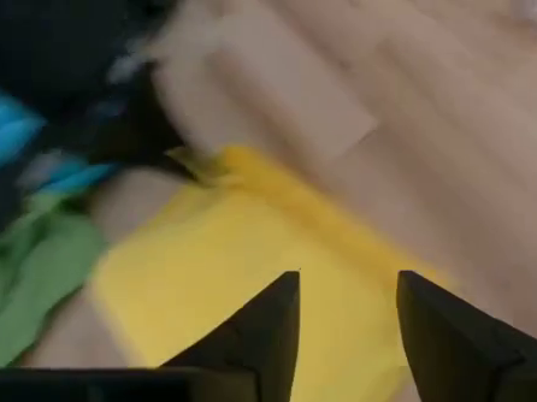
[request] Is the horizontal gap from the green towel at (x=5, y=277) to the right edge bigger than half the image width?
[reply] yes
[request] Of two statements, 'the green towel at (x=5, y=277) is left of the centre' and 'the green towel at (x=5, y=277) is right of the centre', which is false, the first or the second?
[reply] the second
